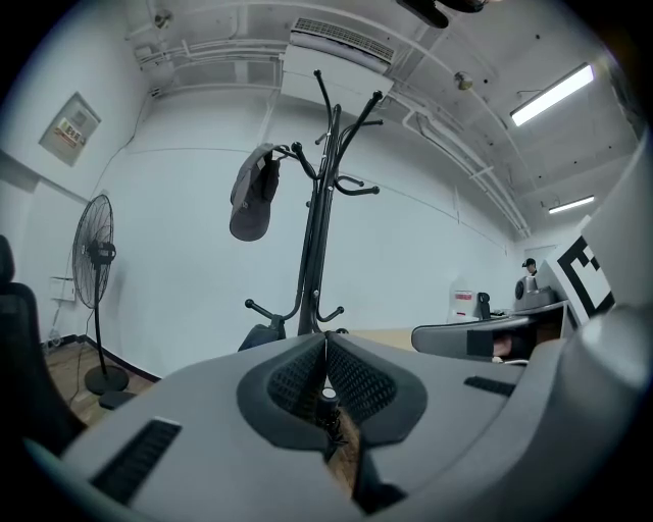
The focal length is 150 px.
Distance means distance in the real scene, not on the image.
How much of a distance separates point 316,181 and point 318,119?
1.716 meters

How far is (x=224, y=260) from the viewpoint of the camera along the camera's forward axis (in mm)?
1041

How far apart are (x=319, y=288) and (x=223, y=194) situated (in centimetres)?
126.6

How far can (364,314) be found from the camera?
1.298 meters

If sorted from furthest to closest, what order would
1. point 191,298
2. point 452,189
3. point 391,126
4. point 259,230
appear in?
point 452,189, point 391,126, point 191,298, point 259,230

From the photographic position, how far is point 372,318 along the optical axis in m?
1.316

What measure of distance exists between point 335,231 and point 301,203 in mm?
372

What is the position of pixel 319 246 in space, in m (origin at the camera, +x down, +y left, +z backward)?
(-0.033, 0.014, -0.344)

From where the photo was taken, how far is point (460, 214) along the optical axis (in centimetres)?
187.9

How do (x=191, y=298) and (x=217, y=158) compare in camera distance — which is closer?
(x=191, y=298)

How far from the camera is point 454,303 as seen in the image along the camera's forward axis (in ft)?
5.135

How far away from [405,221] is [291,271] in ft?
4.194

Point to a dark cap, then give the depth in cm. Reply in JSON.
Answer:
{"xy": [253, 195], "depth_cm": 41.8}

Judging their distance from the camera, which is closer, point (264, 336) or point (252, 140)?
point (264, 336)

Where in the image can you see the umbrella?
(327, 397)

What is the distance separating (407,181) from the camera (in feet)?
5.287

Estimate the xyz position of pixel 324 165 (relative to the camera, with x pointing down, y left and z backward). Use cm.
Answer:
(-24.6, 0.3, -36.2)

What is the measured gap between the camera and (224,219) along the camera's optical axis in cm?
106.6

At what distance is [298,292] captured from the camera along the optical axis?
335 mm
